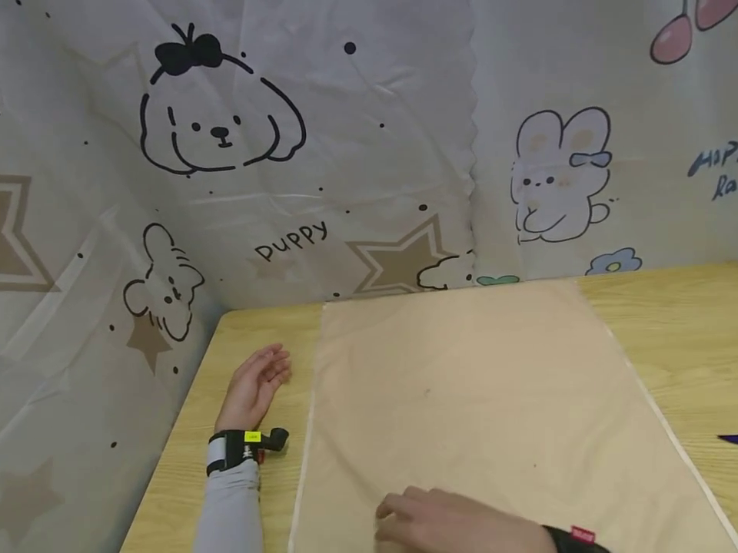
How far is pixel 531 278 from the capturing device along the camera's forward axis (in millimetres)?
737

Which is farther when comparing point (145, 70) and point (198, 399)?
point (198, 399)

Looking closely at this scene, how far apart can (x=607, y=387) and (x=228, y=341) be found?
0.65 metres

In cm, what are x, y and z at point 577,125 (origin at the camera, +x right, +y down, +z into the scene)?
(28.4, -22.9, 53.1)

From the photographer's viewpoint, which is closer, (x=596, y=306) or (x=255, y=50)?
(x=255, y=50)

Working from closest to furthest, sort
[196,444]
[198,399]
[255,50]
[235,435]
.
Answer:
[255,50], [235,435], [196,444], [198,399]

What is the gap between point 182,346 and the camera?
0.69m

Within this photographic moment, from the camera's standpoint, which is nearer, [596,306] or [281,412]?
[281,412]

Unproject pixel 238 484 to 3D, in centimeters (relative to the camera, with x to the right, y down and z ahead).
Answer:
(-16.5, 29.1, 47.7)

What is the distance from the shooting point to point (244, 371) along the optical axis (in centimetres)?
58.9

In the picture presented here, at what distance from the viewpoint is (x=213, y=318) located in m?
0.80

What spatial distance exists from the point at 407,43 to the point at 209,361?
2.131 ft

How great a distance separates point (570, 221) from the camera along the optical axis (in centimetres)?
64.6

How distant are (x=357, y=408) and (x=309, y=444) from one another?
0.09 m

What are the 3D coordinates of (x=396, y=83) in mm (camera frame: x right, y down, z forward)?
(34, -266, 476)

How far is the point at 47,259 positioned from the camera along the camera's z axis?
1.497ft

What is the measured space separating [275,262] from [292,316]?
5.42 inches

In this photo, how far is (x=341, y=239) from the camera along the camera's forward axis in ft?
2.15

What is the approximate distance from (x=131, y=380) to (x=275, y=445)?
24.1 cm

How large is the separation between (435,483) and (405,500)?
0.11 m

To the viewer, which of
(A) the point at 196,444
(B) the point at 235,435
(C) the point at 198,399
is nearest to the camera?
(B) the point at 235,435

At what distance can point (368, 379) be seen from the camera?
2.046 ft

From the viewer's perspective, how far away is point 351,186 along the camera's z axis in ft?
1.92
